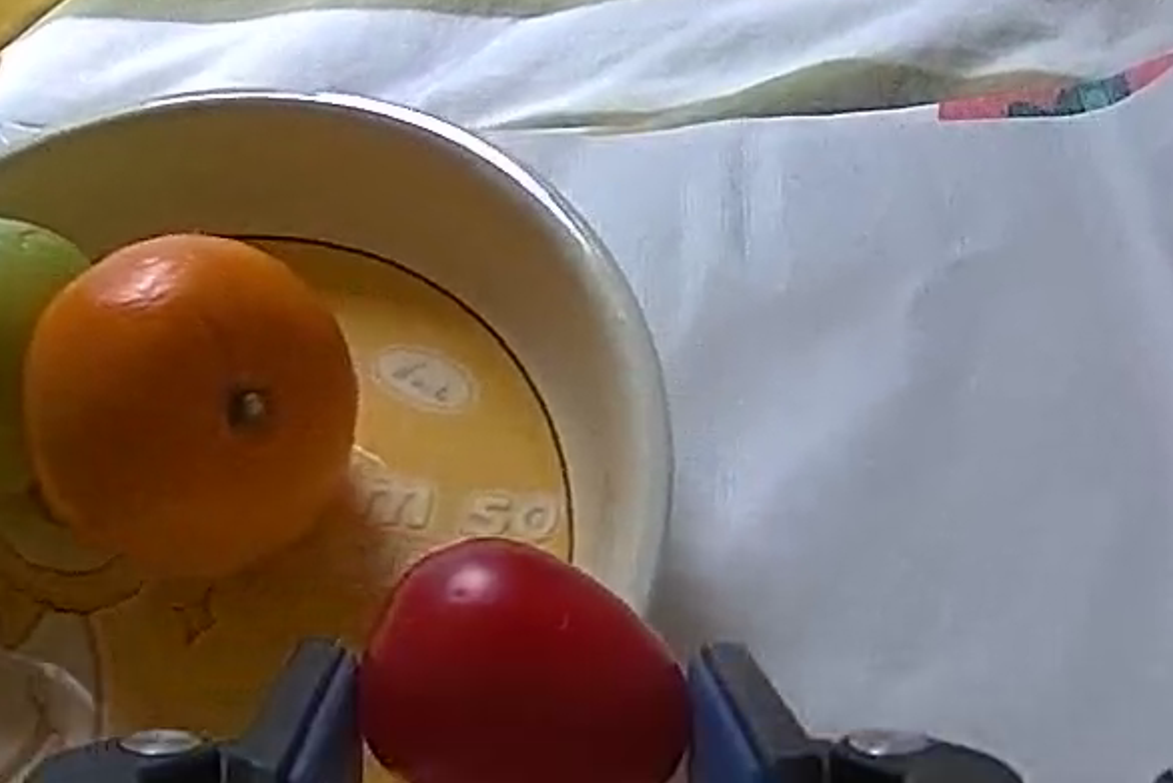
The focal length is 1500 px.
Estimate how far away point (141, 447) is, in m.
0.237
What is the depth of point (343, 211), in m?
0.305
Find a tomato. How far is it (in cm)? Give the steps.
Pixel: (527, 687)
Edge pixels: (378, 614), (668, 780)
Size in pixels = √((668 − 378)² + (780 − 614)²) = 334 px
Physical size ≈ 3.2 cm
Depth = focal length × physical size ÷ size in pixels = 1500 × 3.2 ÷ 334 = 14.4 cm
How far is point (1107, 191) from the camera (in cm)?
28.5
